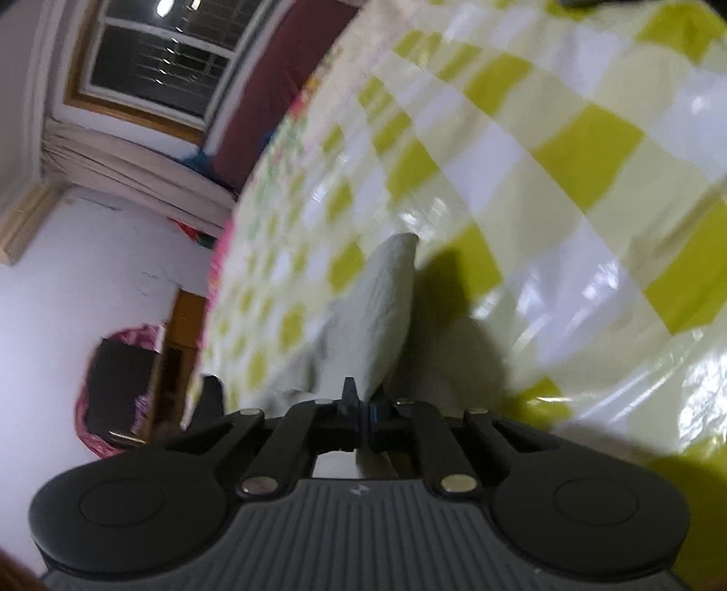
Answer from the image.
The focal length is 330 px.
Ranking the surface at x=177, y=143 and the spot seen at x=182, y=346 by distance from the camera, which comes out farther? Answer: the surface at x=177, y=143
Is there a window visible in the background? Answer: Yes, there is a window in the background.
depth from camera for the surface at x=166, y=355 Answer: approximately 160.2 centimeters
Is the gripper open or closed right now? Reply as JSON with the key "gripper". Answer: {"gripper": "closed"}
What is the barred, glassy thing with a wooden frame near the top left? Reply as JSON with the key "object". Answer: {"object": "window"}
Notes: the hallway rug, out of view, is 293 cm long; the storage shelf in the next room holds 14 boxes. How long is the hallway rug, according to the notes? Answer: 293 cm
The spot seen at x=182, y=346 and the surface at x=323, y=525: distance? Answer: approximately 184.9 centimeters
